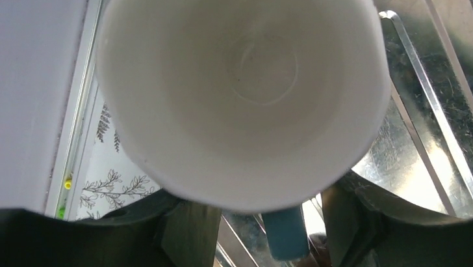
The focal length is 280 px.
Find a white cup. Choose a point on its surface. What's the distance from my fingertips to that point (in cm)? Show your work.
Where the fingertips would meet: pixel (272, 160), depth ≈ 14.9 cm
White cup: pixel (242, 67), depth ≈ 10.6 cm
Ahead = object depth - fingertip depth = 10.6 - 14.9 = -4.3 cm
Right of the fingertips ≈ -1.1 cm
Down from the fingertips ≈ -4.1 cm
Distance = √(ahead² + right² + down²) = √((-4.3)² + (-1.1)² + (-4.1)²) = 6.0 cm
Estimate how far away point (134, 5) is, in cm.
7.5
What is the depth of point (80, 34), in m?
0.21
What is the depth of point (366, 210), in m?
0.08
